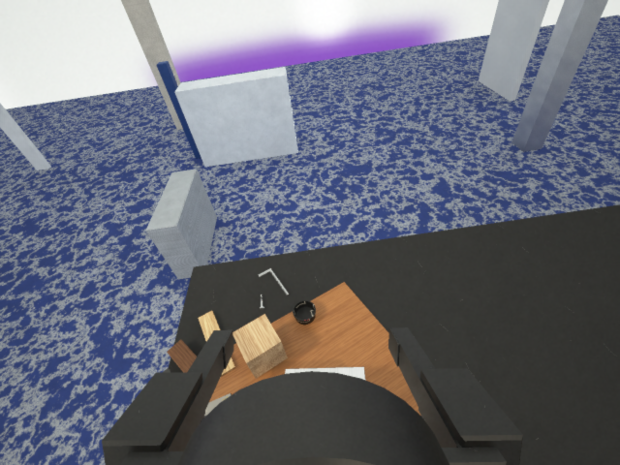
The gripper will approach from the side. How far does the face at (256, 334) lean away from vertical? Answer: 90°
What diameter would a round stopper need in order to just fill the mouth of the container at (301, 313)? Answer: 3.2 centimetres
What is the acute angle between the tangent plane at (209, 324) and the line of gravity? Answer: 90°
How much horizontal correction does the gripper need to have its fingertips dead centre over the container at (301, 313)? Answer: 17.0 centimetres
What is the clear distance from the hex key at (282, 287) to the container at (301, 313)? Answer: 3.3 centimetres
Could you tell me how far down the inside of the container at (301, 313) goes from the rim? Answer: 1.3 centimetres
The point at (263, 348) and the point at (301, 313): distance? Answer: 9.7 centimetres
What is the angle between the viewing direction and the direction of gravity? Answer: 47°
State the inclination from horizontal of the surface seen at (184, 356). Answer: 0°
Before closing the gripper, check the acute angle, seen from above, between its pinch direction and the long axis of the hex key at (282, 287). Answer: 59°
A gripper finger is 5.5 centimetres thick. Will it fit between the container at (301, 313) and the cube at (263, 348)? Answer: No
